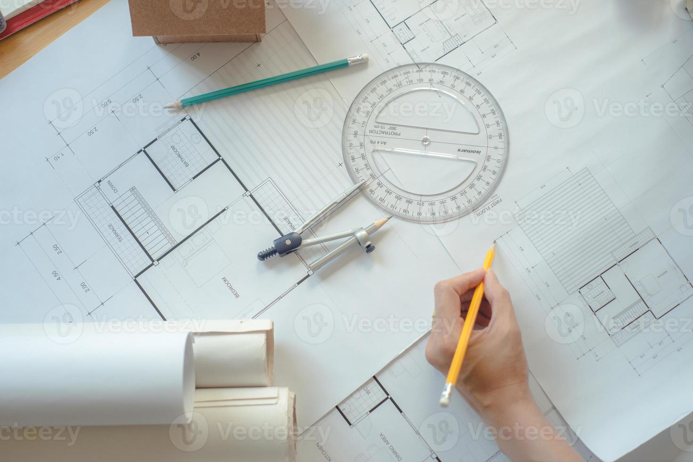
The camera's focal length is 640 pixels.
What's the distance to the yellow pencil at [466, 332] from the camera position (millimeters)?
531 mm.

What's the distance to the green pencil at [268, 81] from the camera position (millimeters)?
601 mm.

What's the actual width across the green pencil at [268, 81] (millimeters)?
8 mm.

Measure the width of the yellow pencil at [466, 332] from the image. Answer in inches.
0.3 in.

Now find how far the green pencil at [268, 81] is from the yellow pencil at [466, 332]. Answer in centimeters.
29.1 cm.

